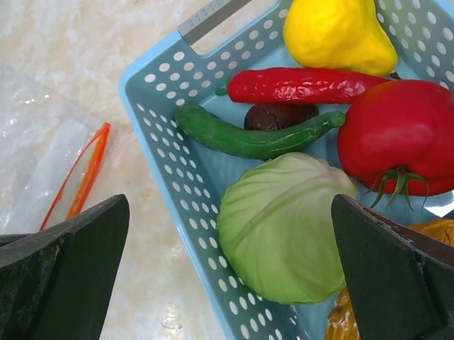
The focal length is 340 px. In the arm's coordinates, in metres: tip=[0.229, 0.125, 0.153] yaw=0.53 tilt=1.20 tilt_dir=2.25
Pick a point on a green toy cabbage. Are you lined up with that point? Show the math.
Green toy cabbage: at (276, 238)
Spot straight below the gripper: (265, 215)
Offset right in the image ~ 0.006 m
Offset up in the image ~ -0.013 m
Image right, in the arm's axes = (cos(yaw), sin(yaw)) = (cos(0.53), sin(0.53)) = (0.863, 0.506)
Image up, in the arm's axes = (-sin(yaw), cos(yaw)) = (-0.506, 0.863)
Move = offset right * image right + offset up * image up = 0.006 * (0.863, 0.506) + (-0.013) * (-0.506, 0.863) = (0.012, -0.008) m
Target = tip + move = (0.229, 0.125) + (0.012, -0.008) = (0.241, 0.117) m
Distance to move = sqrt(0.012**2 + (-0.008)**2) = 0.014 m
Lined up (within 0.02 m)? 0.014 < 0.02, so yes
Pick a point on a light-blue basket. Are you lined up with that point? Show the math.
Light-blue basket: at (450, 55)
Spot straight below the gripper: (265, 215)
Offset right in the image ~ 0.116 m
Offset up in the image ~ 0.098 m
Image right, in the arm's axes = (cos(yaw), sin(yaw)) = (cos(0.53), sin(0.53)) = (0.863, 0.506)
Image up, in the arm's axes = (-sin(yaw), cos(yaw)) = (-0.506, 0.863)
Move = offset right * image right + offset up * image up = 0.116 * (0.863, 0.506) + 0.098 * (-0.506, 0.863) = (0.051, 0.143) m
Target = tip + move = (0.229, 0.125) + (0.051, 0.143) = (0.280, 0.268) m
Distance to move = sqrt(0.051**2 + 0.143**2) = 0.152 m
Lined up (within 0.02 m)? 0.152 >= 0.02, so no
